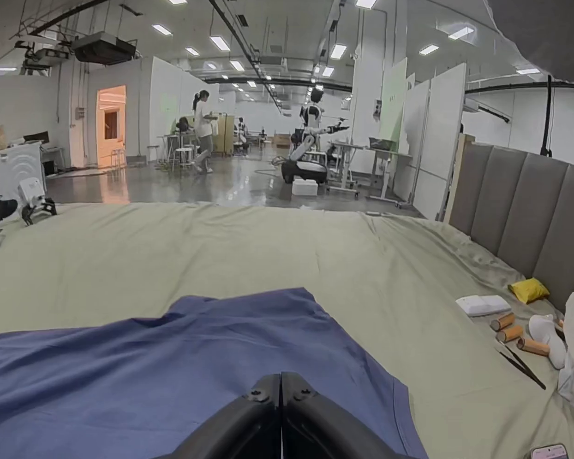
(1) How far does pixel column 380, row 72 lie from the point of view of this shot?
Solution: 497.4 cm
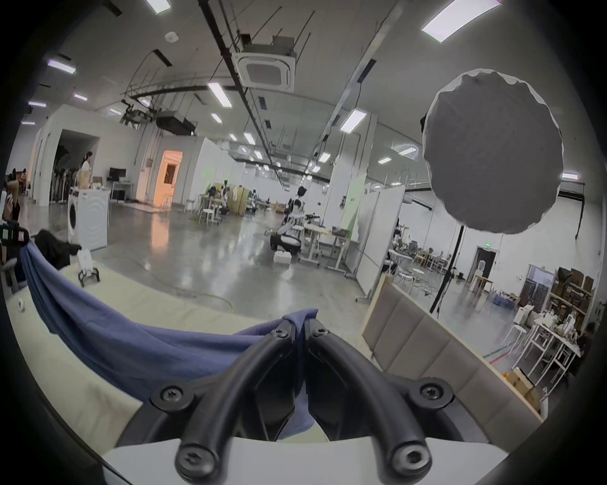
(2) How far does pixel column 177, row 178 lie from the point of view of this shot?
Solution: 551.8 cm
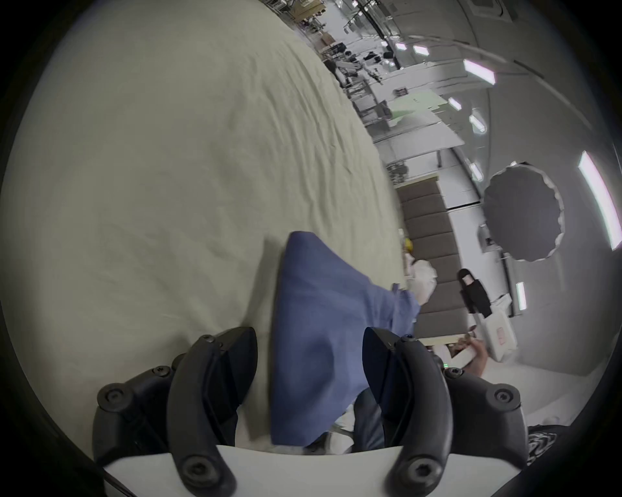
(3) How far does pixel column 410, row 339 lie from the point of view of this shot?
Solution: 7.5 cm
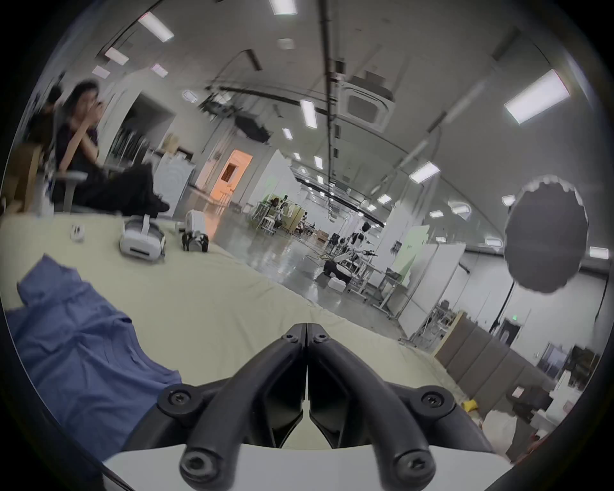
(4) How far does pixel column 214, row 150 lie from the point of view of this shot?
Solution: 603.1 cm
